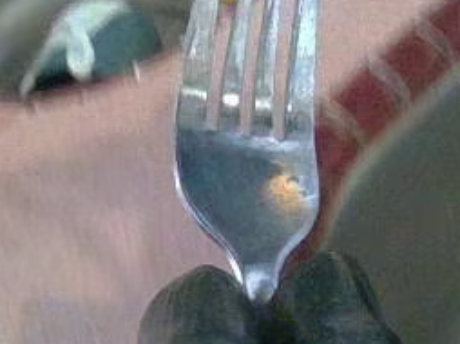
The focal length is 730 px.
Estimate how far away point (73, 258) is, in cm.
20.9
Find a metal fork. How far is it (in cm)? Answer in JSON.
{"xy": [245, 152], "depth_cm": 12.0}
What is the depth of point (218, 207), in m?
0.117
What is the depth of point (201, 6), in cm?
13.4
